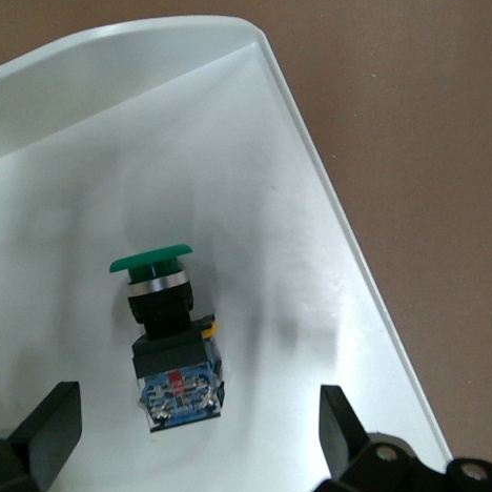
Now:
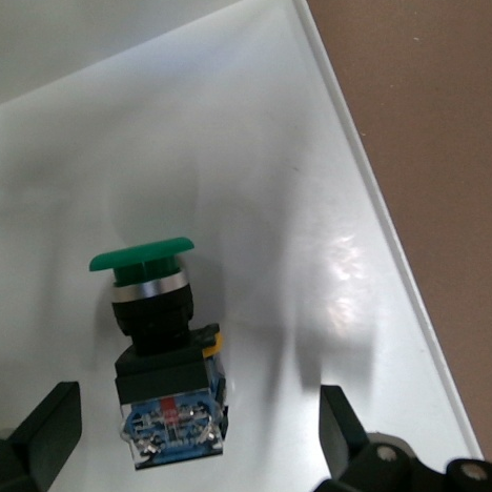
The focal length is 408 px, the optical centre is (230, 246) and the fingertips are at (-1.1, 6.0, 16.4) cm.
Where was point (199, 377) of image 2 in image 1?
[200, 354]
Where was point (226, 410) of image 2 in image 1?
[222, 384]
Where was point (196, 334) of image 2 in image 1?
[195, 322]
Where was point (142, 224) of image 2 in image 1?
[149, 235]
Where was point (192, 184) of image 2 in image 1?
[189, 202]
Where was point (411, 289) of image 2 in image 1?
[369, 281]
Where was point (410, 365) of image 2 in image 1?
[372, 343]
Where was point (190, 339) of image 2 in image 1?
[191, 325]
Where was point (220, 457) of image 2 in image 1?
[218, 419]
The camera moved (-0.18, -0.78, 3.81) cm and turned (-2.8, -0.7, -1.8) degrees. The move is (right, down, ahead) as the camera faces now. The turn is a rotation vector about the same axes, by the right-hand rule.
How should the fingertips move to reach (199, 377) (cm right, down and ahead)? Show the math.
Same point in image 1: (200, 354)
Lens distortion: small
Without the rotation = (200, 354) rotated by (2.8, 0.7, 1.8) degrees = (202, 332)
Disparity in y = 332 - 377 = -45 px
Pixels from centre = 332 - 246 = 86 px
Depth = (focal length × move down - pixels from centre × move ahead) / disparity = (408 × (-0.78) - 86 × 3.81) / (-45) = (-318.24 - 327.66) / (-45) = -645.9 / (-45) = 14.4 cm
Right of the camera = (x - centre x) × depth / focal length = (199 - 230) × 14.4 / 408 = -1.1 cm
Down from the camera = (y - centre y) × depth / focal length = (377 - 246) × 14.4 / 408 = 4.6 cm
From the fingertips = (right, down, depth) - fingertips = (-1.1, 4.6, 14.4) - (-1.1, 6.0, 16.4) = (0.0, -1.4, -2.0) cm
Between the fingers? maybe
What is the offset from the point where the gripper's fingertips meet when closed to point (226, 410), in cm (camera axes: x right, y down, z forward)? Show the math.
Same point in image 1: (222, 384)
Lens distortion: small
Without the rotation = (222, 384) rotated by (2.8, 0.7, 1.8) degrees = (223, 362)
Disparity in y = 362 - 410 = -48 px
Pixels from centre = 362 - 246 = 116 px
Depth = (focal length × move down - pixels from centre × move ahead) / disparity = (408 × (-0.78) - 116 × 3.81) / (-48) = (-318.24 - 441.96) / (-48) = -760.2 / (-48) = 15.8 cm
Right of the camera = (x - centre x) × depth / focal length = (226 - 230) × 15.8 / 408 = -0.2 cm
Down from the camera = (y - centre y) × depth / focal length = (410 - 246) × 15.8 / 408 = 6.4 cm
From the fingertips = (right, down, depth) - fingertips = (-0.2, 6.4, 15.8) - (-1.1, 6.0, 16.4) = (0.9, 0.4, -0.6) cm
Between the fingers? yes
